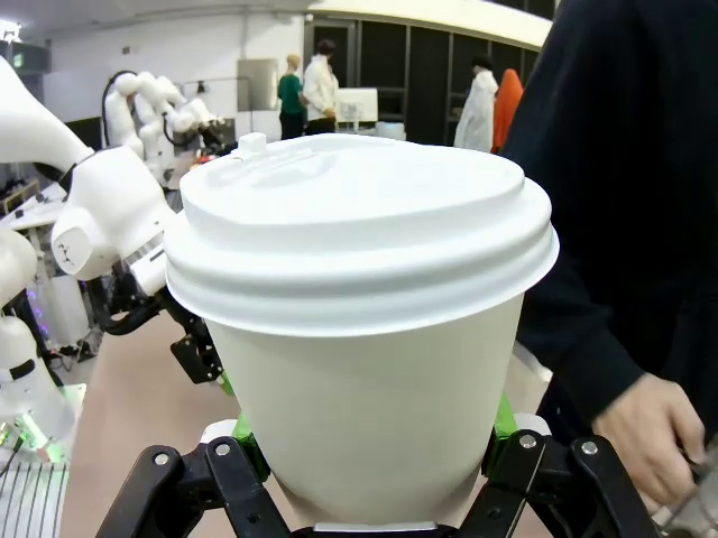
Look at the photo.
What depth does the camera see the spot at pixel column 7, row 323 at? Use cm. about 53.3 cm
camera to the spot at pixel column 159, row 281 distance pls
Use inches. about 15.4 in
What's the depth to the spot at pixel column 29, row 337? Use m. about 0.581 m
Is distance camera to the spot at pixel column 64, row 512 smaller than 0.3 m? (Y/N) N
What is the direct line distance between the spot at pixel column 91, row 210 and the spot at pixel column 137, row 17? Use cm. about 572.1 cm
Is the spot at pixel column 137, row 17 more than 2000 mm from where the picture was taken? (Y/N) Y
